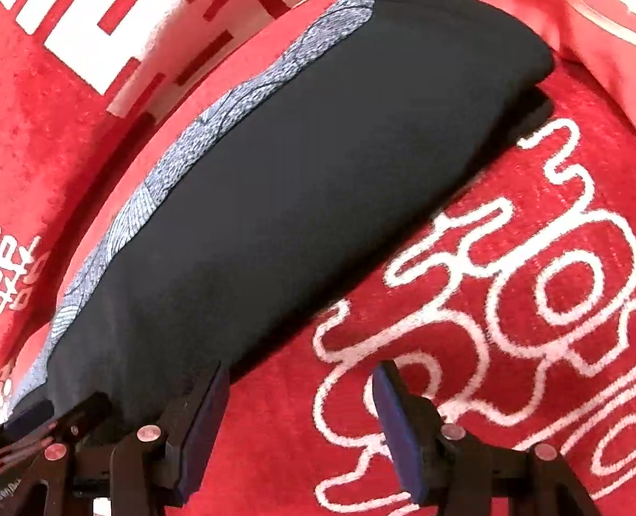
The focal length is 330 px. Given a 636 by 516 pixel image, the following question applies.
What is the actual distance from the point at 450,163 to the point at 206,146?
144 millimetres

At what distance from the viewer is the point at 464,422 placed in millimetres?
115

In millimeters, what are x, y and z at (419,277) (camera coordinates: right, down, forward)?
(43, 8, 137)

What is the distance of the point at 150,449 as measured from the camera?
0.064 m

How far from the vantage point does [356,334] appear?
5.68 inches

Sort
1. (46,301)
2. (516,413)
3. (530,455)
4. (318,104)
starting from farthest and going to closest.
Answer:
(46,301)
(318,104)
(516,413)
(530,455)

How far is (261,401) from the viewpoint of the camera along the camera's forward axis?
0.162 m

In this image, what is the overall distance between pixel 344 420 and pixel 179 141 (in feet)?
0.648

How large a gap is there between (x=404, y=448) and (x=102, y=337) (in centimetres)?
25.0

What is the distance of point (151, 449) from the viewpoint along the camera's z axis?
6.4 cm

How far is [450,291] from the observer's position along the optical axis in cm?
12.9

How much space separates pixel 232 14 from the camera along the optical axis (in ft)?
0.818

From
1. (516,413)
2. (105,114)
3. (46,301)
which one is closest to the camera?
(516,413)

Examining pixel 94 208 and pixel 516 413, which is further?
pixel 94 208

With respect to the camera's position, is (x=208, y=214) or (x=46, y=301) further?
(x=46, y=301)

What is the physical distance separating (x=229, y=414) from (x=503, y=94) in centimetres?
22.1

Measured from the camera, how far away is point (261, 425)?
0.525ft

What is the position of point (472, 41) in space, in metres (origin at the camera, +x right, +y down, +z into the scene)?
(0.080, -0.113, 0.132)

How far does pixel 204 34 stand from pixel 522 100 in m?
0.271

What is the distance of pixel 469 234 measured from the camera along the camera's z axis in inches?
5.12

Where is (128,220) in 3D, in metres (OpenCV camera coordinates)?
(-0.143, -0.031, 0.224)

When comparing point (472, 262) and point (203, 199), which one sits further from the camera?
point (203, 199)

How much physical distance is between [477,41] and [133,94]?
10.98 inches
